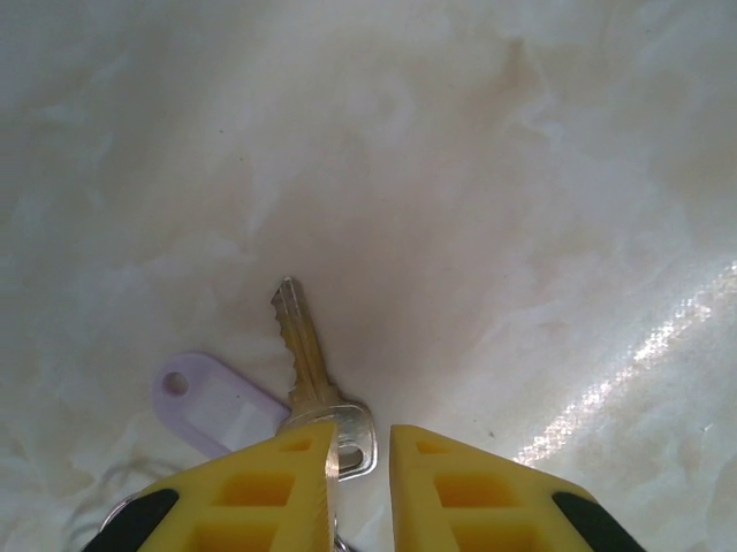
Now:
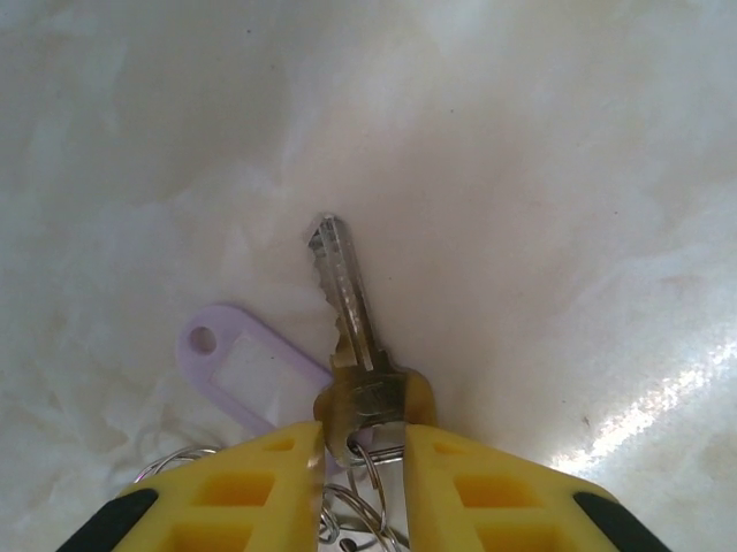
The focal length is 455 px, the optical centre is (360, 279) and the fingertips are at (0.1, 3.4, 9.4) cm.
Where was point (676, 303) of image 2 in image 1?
[549, 342]
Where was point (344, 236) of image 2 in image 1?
[300, 294]
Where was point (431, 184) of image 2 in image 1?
[368, 254]
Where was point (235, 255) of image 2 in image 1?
[205, 311]
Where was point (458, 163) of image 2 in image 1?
[389, 239]
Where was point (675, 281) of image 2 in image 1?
[547, 326]
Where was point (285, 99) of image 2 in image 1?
[251, 185]
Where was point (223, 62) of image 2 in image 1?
[198, 154]
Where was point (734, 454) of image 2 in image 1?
[595, 454]
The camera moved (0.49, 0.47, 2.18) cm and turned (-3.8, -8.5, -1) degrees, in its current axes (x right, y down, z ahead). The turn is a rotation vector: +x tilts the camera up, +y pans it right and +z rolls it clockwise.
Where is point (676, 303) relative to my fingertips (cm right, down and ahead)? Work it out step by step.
In image 1: (549, 342)
Lens distortion: small
Corrected for the turn = (549, 342) rotated by (3.8, 8.5, 1) degrees = (631, 319)
Shift in x = 631 - 676 = -45 px
Pixels from centre = 631 - 360 = 271 px
Depth = (focal length * move right - pixels from centre * move ahead) / shift = (455 * 0.49 - 271 * 2.18) / (-45) = (222.95 - 590.78) / (-45) = -367.83 / (-45) = 8.2 cm
Right of the camera = (x - centre x) * depth / focal length = (676 - 360) * 8.2 / 455 = 5.7 cm
Down from the camera = (y - centre y) * depth / focal length = (303 - 279) * 8.2 / 455 = 0.4 cm
From the fingertips = (right, down, depth) - fingertips = (5.7, 0.4, 8.2) - (0.1, 3.4, 9.4) = (5.6, -3.0, -1.2) cm
If I closed now, would that point be between the fingertips? no
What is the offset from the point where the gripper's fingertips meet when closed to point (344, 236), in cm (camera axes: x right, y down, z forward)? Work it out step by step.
In image 1: (300, 294)
Lens distortion: small
Corrected for the turn = (300, 294) rotated by (3.8, 8.5, 1) degrees = (368, 263)
Shift in y = 263 - 236 = 27 px
Pixels from centre = 263 - 279 = -16 px
Depth = (focal length * move down - pixels from centre * move ahead) / shift = (455 * 0.47 - (-16) * 2.18) / 27 = (213.85 - (-34.88)) / 27 = 248.73 / 27 = 9.2 cm
Right of the camera = (x - centre x) * depth / focal length = (344 - 360) * 9.2 / 455 = -0.3 cm
Down from the camera = (y - centre y) * depth / focal length = (236 - 279) * 9.2 / 455 = -0.9 cm
From the fingertips = (right, down, depth) - fingertips = (-0.3, -0.9, 9.2) - (0.1, 3.4, 9.4) = (-0.4, -4.3, -0.2) cm
If I closed now, would that point be between the fingertips? no
